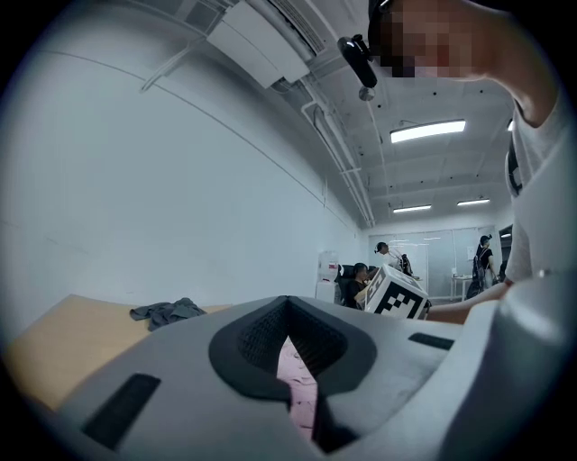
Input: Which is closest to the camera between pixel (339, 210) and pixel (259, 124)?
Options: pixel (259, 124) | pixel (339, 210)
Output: pixel (259, 124)
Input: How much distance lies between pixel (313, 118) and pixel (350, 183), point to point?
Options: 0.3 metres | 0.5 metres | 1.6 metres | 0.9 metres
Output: 1.6 metres
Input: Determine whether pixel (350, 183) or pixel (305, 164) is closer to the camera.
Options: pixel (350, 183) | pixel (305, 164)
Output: pixel (305, 164)
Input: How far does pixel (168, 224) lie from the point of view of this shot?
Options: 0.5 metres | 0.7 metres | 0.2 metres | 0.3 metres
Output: 0.7 metres
